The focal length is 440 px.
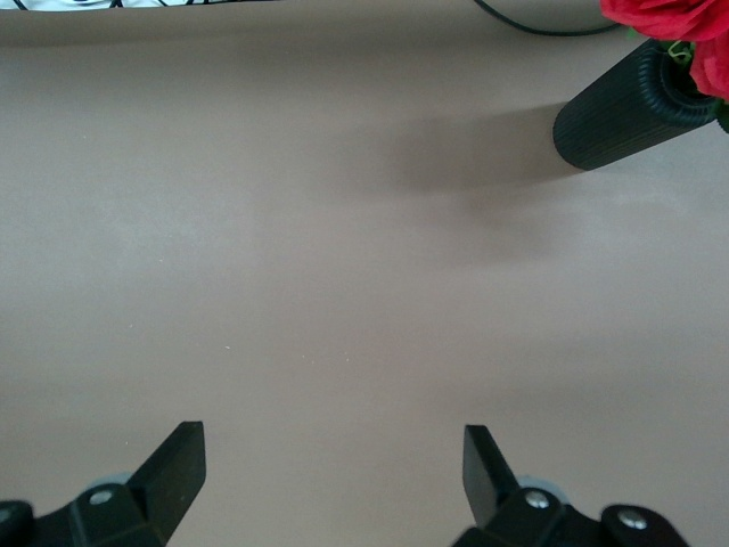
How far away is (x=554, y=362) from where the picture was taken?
585mm

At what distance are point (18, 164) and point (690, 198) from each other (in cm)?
88.6

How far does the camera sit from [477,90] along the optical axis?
571mm

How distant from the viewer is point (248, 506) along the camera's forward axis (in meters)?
0.59

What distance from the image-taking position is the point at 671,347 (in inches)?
23.05

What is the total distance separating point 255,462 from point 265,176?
0.38 metres

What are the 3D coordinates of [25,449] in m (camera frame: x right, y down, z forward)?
(-0.457, 0.233, 0.585)

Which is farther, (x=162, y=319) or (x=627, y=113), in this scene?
(x=162, y=319)

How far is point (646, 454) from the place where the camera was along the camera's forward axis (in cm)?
59.1

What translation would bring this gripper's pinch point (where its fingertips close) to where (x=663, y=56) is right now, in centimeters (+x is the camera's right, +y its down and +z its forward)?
(27.3, -25.3, 22.2)

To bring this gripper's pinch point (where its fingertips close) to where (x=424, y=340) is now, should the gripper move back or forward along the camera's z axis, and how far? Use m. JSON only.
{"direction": "forward", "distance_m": 0.419}

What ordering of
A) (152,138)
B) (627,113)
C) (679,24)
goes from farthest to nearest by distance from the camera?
1. (152,138)
2. (627,113)
3. (679,24)

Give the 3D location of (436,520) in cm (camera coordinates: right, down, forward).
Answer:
(9.4, 33.2, 59.3)

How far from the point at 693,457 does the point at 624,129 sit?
459 millimetres

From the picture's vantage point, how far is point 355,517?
1.942ft

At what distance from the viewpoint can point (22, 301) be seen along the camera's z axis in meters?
0.58

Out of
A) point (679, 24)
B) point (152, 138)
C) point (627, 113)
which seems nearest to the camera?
point (679, 24)

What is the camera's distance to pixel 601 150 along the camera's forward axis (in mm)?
503

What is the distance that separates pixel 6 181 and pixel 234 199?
30.0cm

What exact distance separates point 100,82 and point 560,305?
2.198 ft

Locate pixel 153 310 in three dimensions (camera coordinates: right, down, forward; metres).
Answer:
(-0.283, 0.047, 0.579)

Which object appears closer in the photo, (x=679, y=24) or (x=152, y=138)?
(x=679, y=24)

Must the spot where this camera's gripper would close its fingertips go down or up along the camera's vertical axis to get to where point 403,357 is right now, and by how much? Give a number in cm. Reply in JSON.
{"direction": "down", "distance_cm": 4.9}

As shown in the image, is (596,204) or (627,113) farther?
(596,204)

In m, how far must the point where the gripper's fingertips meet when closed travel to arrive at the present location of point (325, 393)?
0.43

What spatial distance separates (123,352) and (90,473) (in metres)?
0.17

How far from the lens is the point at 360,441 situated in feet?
1.93
